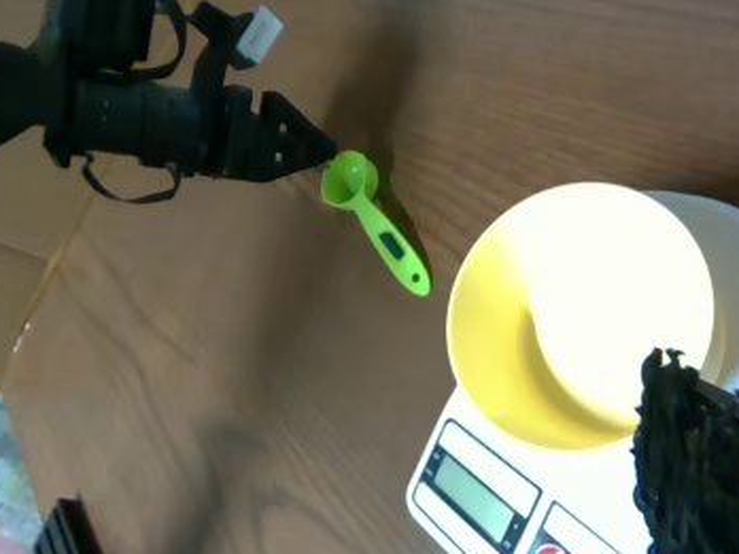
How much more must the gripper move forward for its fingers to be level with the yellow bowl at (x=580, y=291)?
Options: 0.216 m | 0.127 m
0.216 m

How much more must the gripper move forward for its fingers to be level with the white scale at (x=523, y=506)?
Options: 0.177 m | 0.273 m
0.177 m

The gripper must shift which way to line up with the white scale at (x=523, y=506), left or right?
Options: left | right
right

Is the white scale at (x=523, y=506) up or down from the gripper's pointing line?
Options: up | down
down

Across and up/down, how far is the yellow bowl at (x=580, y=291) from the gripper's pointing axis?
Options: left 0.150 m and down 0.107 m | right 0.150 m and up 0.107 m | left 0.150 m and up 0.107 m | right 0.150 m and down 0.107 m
right 0.150 m and down 0.107 m

